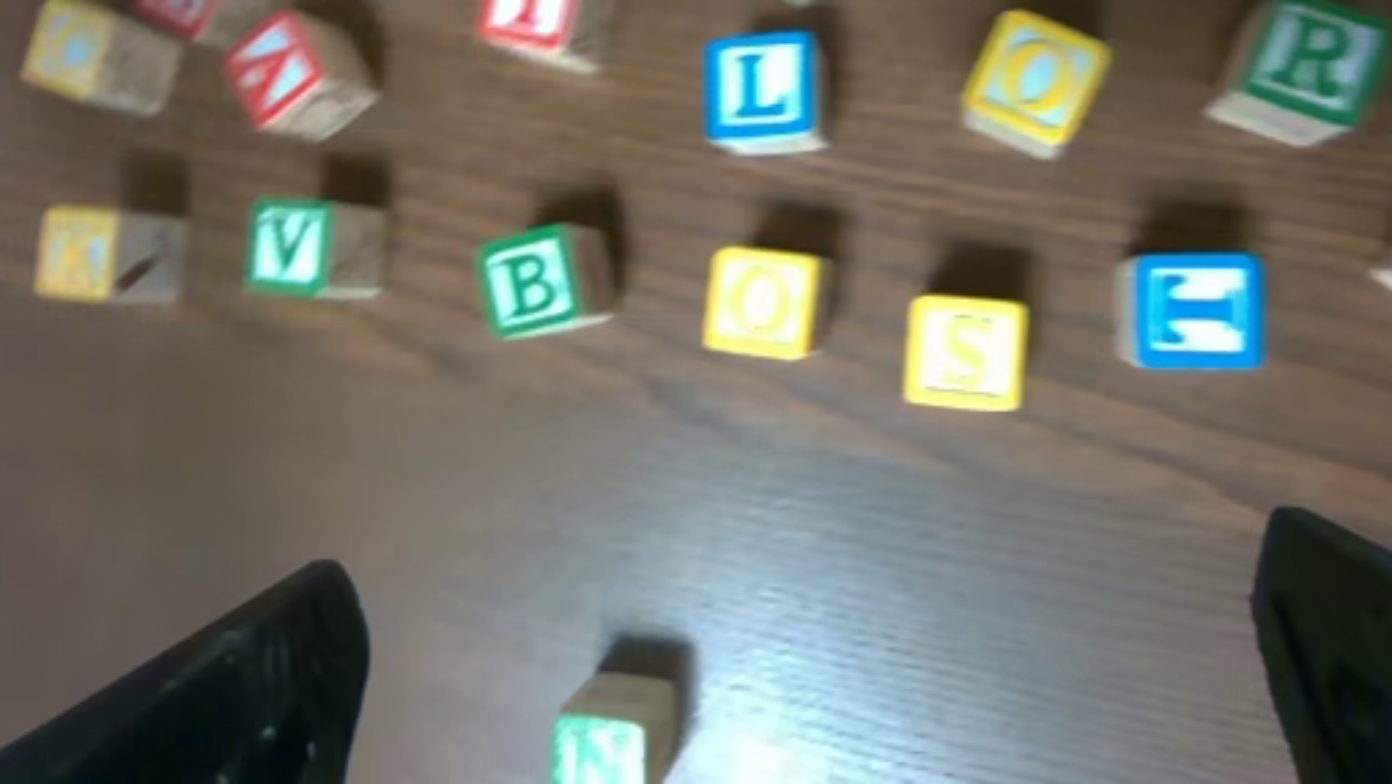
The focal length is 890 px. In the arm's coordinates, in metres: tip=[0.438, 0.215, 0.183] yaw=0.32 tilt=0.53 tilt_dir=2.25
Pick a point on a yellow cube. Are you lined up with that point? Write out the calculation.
Yellow cube: pixel (968, 330)
Spot straight below the gripper: (903, 436)
Error right in the picture ~ 0.020 m
Error up in the picture ~ 0.032 m
Picture right, in the arm's axes = (cos(yaw), sin(yaw)) = (cos(0.32), sin(0.32)) = (0.949, 0.315)
Picture up, in the arm's axes = (-sin(yaw), cos(yaw)) = (-0.315, 0.949)
Move = error right * picture right + error up * picture up = 0.020 * (0.949, 0.315) + 0.032 * (-0.315, 0.949) = (0.009, 0.037) m
Goal = tip + move = (0.438, 0.215) + (0.009, 0.037) = (0.447, 0.252) m
Distance to move = sqrt(0.009**2 + 0.037**2) = 0.038 m
Lined up (within 0.02 m)? 0.038 >= 0.02, so no
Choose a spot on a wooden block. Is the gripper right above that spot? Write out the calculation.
Wooden block: pixel (1042, 69)
Spot straight below the gripper: (903, 436)
Error right in the picture ~ 0.041 m
Error up in the picture ~ 0.103 m
Picture right, in the arm's axes = (cos(yaw), sin(yaw)) = (cos(0.32), sin(0.32)) = (0.949, 0.315)
Picture up, in the arm's axes = (-sin(yaw), cos(yaw)) = (-0.315, 0.949)
Move = error right * picture right + error up * picture up = 0.041 * (0.949, 0.315) + 0.103 * (-0.315, 0.949) = (0.006, 0.111) m
Goal = tip + move = (0.438, 0.215) + (0.006, 0.111) = (0.444, 0.326) m
Distance to move = sqrt(0.006**2 + 0.111**2) = 0.111 m
Lined up (within 0.02 m)? 0.111 >= 0.02, so no
